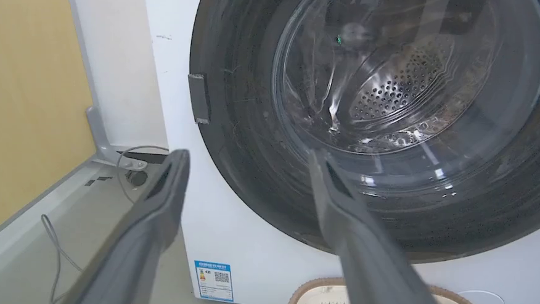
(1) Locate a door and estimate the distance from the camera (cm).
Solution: x=387, y=79, 40.3 cm
